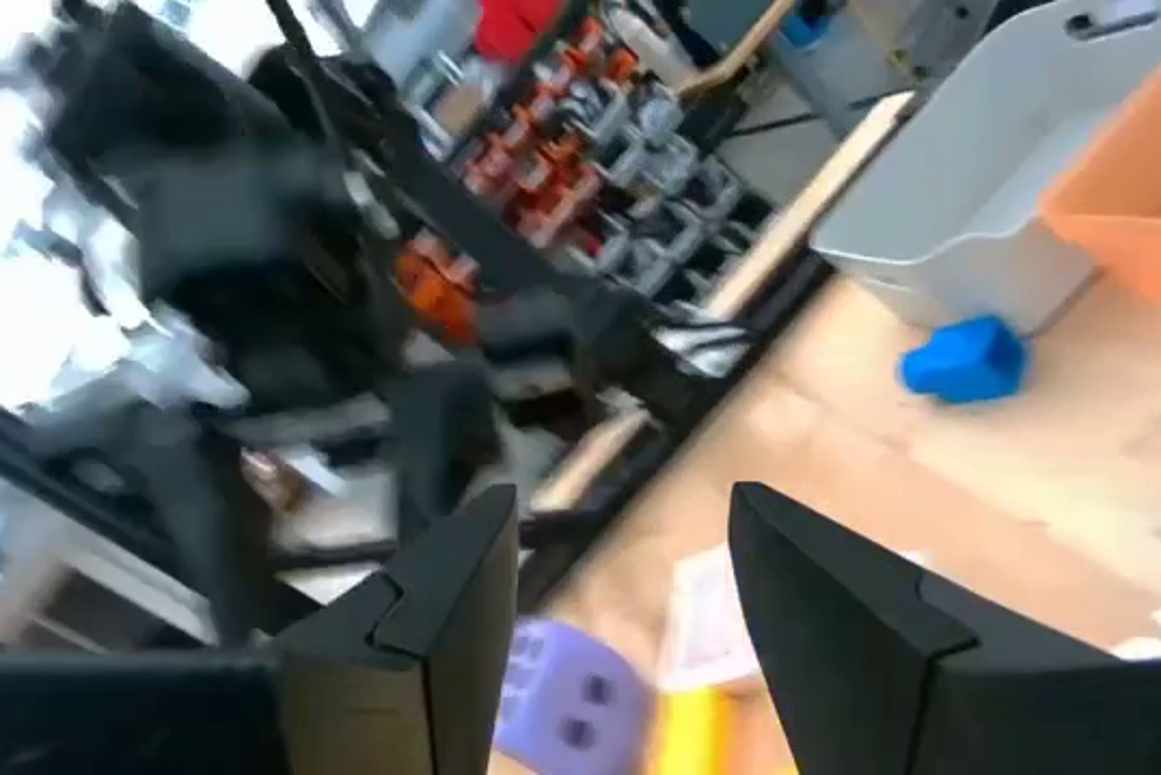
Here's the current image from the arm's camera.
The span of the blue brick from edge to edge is 44 millimeters.
